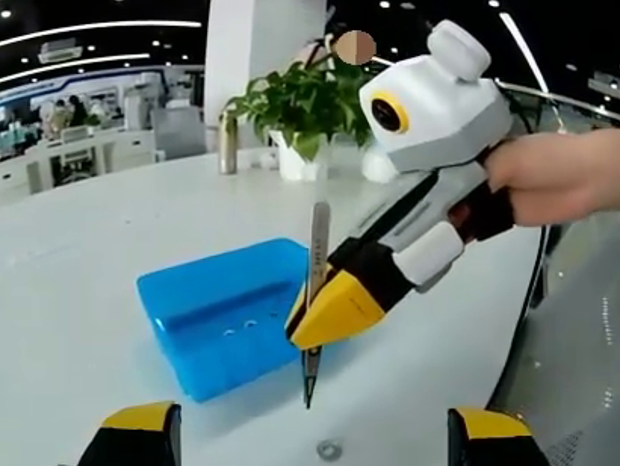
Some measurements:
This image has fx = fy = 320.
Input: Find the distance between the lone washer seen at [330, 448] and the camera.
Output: around 18 cm
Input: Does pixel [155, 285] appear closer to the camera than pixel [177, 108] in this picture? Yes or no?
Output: yes
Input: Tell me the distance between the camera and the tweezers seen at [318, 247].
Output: around 17 cm
